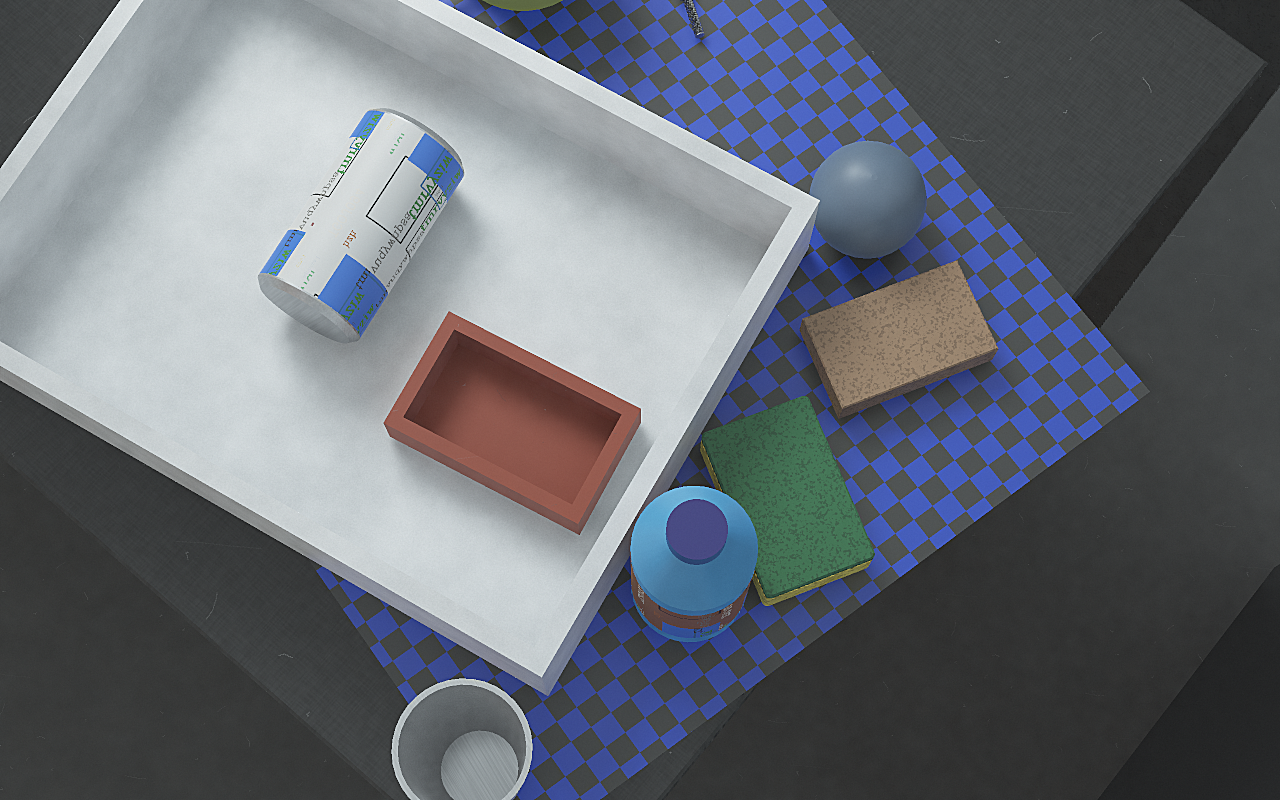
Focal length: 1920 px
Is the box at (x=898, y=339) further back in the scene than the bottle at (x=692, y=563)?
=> yes
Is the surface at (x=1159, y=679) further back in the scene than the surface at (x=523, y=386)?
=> yes
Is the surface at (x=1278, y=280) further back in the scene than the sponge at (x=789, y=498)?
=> yes
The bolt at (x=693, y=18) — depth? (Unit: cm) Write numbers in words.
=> one hundred sixteen centimetres
